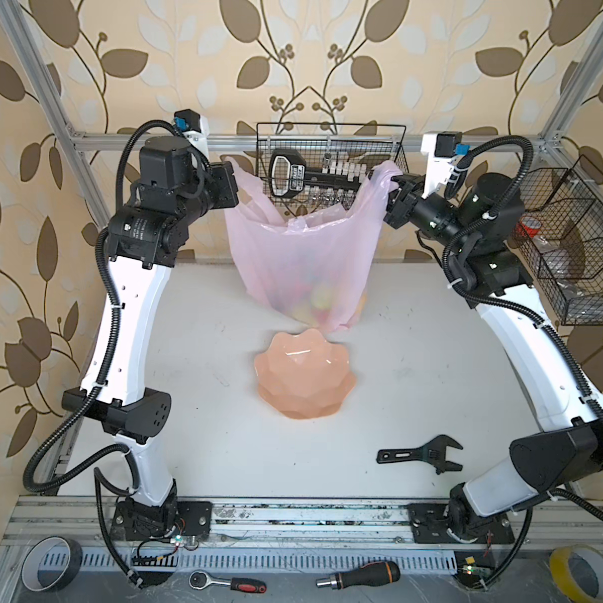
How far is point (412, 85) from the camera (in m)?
0.85
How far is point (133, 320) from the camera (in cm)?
44.8
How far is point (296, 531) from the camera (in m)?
0.75
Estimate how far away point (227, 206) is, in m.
0.59
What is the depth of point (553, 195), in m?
0.87
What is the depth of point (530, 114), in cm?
88.8
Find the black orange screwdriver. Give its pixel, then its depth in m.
(373, 572), 0.690 m
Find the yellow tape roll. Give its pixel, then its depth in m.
(581, 572), 0.704 m
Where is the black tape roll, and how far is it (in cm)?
(48, 564), 71.5 cm
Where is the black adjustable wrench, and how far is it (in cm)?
(434, 450), 83.7 cm
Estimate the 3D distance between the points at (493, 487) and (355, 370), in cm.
42.8
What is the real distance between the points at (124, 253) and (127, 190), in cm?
70.7
